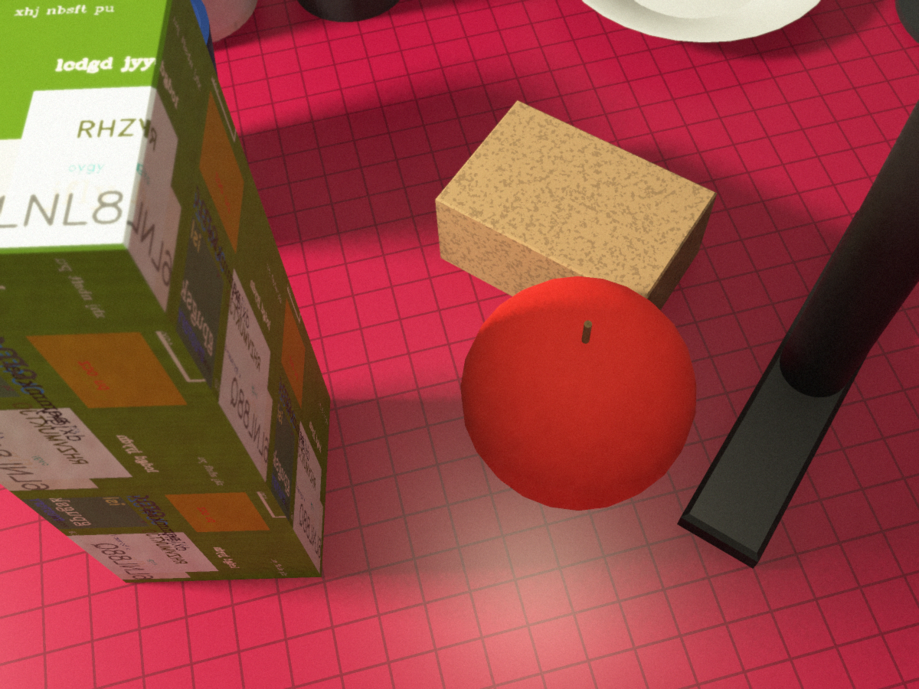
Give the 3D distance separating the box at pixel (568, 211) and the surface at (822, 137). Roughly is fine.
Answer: Approx. 6 inches.
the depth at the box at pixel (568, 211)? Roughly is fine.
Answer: Approx. 15 inches.
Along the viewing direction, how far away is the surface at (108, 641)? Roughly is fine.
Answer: Approx. 13 inches.
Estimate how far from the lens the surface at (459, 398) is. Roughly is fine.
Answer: Approx. 15 inches.
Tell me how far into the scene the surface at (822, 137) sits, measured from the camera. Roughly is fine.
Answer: Approx. 17 inches.
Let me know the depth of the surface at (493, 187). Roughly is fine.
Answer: Approx. 15 inches.
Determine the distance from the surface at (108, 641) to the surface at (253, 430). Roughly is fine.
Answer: Approx. 5 inches.
